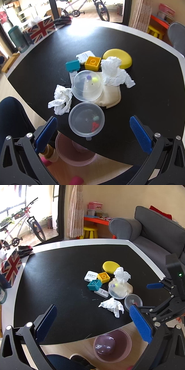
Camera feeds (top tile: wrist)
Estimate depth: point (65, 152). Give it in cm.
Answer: 36.9 cm
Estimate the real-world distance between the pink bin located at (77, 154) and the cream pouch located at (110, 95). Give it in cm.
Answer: 50.5 cm
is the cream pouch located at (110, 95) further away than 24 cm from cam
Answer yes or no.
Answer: no
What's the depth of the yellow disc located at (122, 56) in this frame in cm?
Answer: 19.2 cm
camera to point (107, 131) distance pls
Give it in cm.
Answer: 15.0 cm
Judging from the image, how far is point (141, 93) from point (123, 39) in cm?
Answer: 23.0 cm
